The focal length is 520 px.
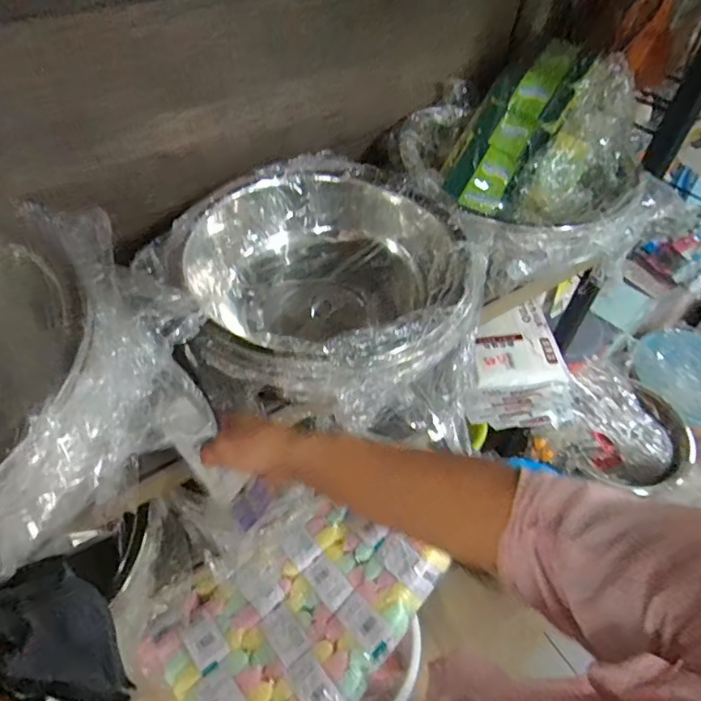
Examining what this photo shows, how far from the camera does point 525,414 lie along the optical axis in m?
0.933

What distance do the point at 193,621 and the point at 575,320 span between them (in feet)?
3.214

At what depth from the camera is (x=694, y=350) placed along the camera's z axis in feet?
4.856

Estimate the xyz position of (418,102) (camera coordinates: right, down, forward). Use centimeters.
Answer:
(10.6, -39.1, 81.5)

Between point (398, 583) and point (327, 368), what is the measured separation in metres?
0.546

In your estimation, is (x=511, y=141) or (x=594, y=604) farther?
(x=511, y=141)

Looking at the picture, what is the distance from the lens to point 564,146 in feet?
2.445

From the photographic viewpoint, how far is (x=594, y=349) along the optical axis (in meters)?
1.364

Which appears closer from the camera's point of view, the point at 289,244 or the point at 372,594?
the point at 289,244

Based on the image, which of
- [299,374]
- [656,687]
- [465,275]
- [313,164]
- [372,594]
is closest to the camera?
[656,687]

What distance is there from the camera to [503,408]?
89.8 cm

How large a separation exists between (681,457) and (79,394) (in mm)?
1387

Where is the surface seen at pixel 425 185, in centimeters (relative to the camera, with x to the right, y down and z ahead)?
(9.6, -21.2, 66.6)

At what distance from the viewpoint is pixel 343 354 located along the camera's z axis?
46.5cm

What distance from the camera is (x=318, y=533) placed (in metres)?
0.930

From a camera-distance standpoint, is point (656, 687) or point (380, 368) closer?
point (656, 687)

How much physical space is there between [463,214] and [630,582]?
480 mm

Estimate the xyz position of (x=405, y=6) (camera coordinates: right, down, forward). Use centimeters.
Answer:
(7.6, -47.4, 71.3)

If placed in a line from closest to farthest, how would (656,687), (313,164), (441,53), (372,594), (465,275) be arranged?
(656,687) < (465,275) < (313,164) < (441,53) < (372,594)

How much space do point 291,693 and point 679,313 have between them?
4.801 feet

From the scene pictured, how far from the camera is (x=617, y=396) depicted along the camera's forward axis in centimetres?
134.6

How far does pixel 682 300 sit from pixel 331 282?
4.324 ft

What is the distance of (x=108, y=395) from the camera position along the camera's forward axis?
0.396 metres
